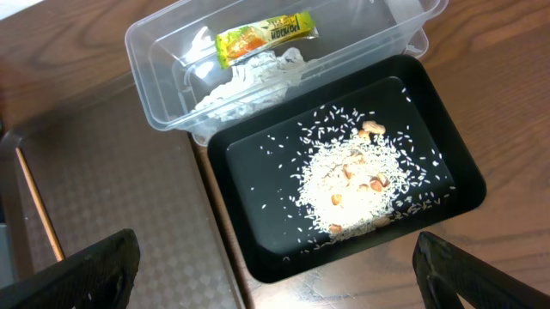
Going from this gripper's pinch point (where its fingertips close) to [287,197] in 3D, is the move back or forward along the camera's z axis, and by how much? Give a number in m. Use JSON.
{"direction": "forward", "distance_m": 0.260}

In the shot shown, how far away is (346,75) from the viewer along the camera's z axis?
335 millimetres

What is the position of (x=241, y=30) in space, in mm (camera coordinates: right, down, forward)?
(-40, -160, 362)

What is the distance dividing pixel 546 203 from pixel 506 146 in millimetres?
73

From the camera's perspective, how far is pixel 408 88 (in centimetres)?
34.8

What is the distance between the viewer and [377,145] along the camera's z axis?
345 mm

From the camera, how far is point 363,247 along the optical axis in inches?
12.72

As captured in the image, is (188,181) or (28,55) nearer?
(188,181)

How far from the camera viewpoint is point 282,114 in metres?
0.362

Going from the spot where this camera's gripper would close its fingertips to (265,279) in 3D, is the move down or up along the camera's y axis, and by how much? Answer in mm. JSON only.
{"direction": "down", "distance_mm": 111}

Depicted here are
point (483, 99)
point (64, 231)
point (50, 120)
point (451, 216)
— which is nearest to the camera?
point (451, 216)

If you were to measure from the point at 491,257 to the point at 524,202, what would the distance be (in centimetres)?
7.2

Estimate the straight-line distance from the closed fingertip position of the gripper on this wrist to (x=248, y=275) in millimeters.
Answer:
287

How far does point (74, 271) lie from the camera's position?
0.071 metres

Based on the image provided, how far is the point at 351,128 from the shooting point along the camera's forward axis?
0.354 m

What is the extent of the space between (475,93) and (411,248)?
205mm

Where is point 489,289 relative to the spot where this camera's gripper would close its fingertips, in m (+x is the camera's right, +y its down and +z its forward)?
(0.046, -0.006, -0.036)

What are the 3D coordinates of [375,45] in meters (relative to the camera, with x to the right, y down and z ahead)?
(0.104, -0.108, 0.278)

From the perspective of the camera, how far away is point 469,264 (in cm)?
6.6

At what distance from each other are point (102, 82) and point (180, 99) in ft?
0.514

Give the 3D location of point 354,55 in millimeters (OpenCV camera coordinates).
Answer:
(83, -100, 283)

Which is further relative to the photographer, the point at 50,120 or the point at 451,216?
the point at 50,120

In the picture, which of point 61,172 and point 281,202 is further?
point 61,172

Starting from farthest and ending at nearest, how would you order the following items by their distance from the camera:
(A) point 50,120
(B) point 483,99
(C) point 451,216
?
(A) point 50,120 → (B) point 483,99 → (C) point 451,216

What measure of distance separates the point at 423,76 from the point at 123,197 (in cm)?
41.8

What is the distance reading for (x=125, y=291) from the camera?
91mm

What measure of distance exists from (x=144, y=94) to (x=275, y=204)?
0.199 meters
